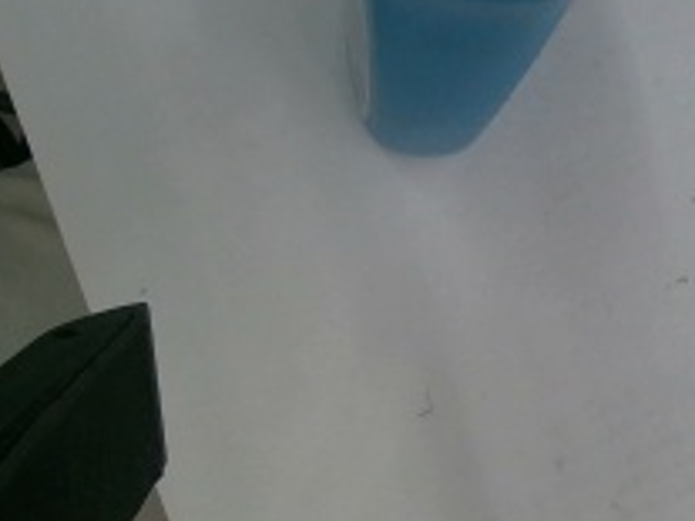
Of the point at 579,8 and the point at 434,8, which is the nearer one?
the point at 434,8

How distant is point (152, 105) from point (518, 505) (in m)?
0.197

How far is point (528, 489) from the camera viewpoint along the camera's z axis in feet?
0.867

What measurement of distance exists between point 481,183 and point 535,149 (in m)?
0.024

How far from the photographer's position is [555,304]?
0.868ft

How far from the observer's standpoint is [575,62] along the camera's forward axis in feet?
0.869

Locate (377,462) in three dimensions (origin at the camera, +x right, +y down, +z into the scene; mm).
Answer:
(12, 74, 265)

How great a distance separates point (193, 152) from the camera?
26.8 centimetres

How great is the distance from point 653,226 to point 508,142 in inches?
2.47

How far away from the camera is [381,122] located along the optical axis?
0.748 feet

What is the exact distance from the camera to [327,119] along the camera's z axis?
0.876ft

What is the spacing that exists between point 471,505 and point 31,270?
0.276m

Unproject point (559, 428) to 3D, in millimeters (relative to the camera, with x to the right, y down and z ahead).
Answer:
(79, 63, 264)

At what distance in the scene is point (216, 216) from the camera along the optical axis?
0.267 meters

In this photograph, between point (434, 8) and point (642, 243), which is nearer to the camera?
point (434, 8)

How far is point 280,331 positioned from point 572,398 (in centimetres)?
11.1

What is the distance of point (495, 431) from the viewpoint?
0.265 metres

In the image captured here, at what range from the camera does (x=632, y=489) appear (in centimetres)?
26.3

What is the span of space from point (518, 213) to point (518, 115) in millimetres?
36

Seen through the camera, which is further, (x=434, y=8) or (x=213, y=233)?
(x=213, y=233)

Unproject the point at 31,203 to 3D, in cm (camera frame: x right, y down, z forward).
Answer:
(-17.6, -3.2, 43.1)
